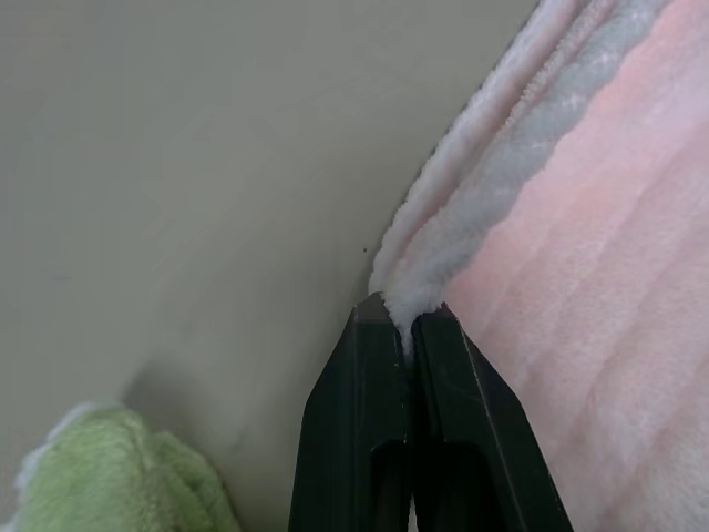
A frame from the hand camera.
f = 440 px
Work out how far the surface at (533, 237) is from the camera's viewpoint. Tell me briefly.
I'd estimate 98 millimeters.

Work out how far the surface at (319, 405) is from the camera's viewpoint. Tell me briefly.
I'd estimate 65 millimeters.

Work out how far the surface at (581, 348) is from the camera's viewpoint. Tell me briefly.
I'd estimate 94 millimeters.

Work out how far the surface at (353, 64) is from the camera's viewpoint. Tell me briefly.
I'd estimate 168 millimeters.

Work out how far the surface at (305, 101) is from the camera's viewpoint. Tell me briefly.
I'd estimate 168 millimeters.

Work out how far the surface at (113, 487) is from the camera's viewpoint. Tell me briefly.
I'd estimate 113 millimeters.

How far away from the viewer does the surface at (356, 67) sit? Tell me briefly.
About 168 millimeters from the camera.

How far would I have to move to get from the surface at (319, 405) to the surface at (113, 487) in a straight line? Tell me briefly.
~84 millimeters

